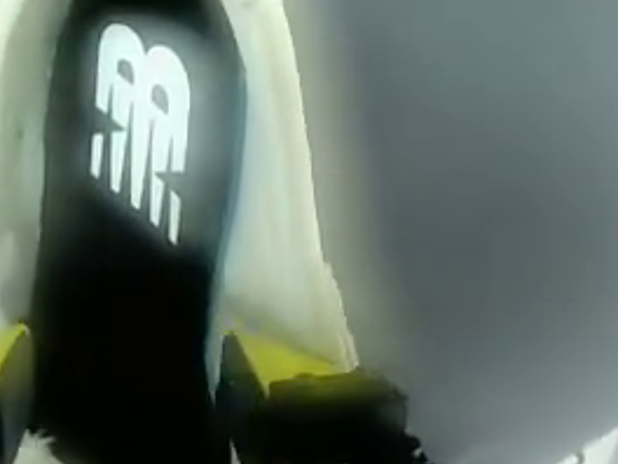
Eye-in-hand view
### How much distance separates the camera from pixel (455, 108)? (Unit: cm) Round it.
The distance from the camera to pixel (455, 108) is 21 centimetres.

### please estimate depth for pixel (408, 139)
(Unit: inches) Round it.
Looking through the camera, pixel (408, 139) is about 8 inches away.

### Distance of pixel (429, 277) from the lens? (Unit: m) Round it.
The camera is separated from pixel (429, 277) by 0.23 metres.

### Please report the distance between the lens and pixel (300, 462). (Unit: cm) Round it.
Relative to the camera, pixel (300, 462) sits at a depth of 8 centimetres.

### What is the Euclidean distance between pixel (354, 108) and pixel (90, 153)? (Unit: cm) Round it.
In the real scene, pixel (354, 108) and pixel (90, 153) are separated by 11 centimetres, point to point.

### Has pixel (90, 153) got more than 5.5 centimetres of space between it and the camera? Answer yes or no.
yes

